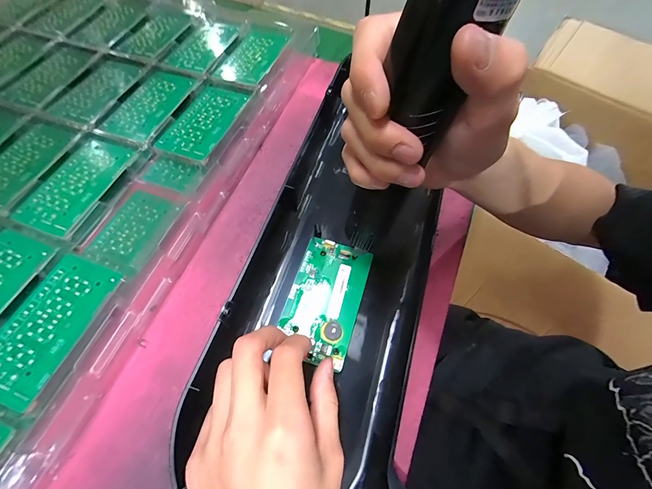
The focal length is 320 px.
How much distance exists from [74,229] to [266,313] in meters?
0.184

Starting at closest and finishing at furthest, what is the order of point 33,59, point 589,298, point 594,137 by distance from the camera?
point 33,59
point 589,298
point 594,137

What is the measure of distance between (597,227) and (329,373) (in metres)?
0.281

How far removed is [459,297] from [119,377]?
2.080 ft

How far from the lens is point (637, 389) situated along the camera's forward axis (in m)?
0.276

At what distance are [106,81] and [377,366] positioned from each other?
430mm

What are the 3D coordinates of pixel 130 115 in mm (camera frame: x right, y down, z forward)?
(-211, -139, 348)

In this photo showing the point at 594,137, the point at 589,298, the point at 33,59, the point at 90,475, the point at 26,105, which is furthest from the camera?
the point at 594,137

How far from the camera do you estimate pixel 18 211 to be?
0.289 meters

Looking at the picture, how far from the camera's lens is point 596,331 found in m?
0.580

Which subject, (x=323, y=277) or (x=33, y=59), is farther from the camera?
(x=33, y=59)

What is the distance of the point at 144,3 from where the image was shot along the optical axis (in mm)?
459

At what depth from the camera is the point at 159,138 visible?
13.08 inches

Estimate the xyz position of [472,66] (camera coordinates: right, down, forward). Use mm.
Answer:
(52, -63, 114)

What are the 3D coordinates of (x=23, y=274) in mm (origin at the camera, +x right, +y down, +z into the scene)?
(-246, 25, 263)

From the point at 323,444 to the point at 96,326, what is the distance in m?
0.194

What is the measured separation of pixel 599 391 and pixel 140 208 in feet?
1.572

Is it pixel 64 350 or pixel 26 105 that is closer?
pixel 64 350

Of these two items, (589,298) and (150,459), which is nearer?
(150,459)

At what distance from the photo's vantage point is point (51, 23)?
42.7 cm

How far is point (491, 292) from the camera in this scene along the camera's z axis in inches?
25.94

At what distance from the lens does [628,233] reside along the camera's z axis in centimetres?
28.2

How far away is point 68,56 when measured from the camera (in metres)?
0.394
